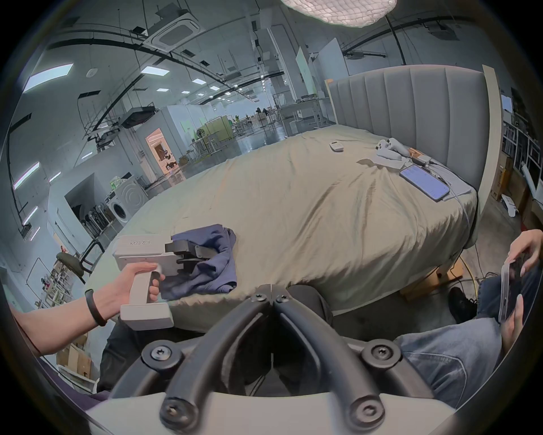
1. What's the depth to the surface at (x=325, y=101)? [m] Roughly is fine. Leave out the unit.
3.18
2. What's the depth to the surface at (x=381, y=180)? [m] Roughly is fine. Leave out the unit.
0.38
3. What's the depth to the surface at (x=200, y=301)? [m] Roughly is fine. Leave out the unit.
0.28
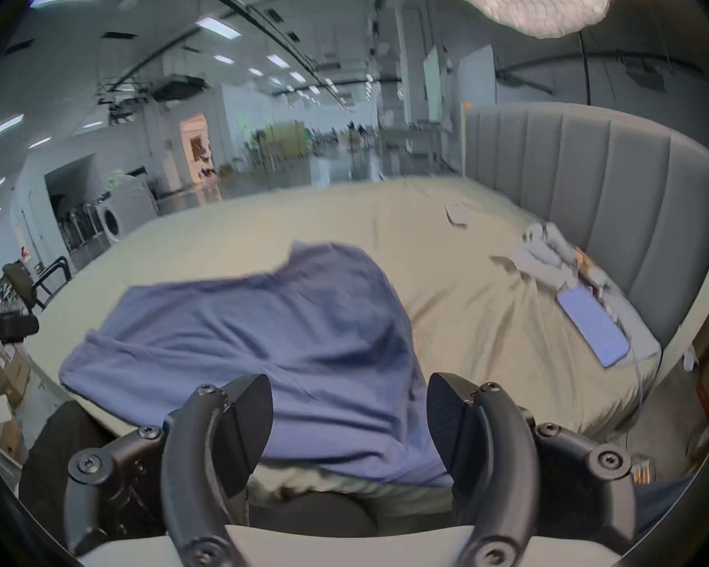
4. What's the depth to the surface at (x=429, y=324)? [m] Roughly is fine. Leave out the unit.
0.31
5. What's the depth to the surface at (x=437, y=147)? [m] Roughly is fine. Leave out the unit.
3.27
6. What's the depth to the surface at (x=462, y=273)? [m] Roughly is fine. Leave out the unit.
0.40
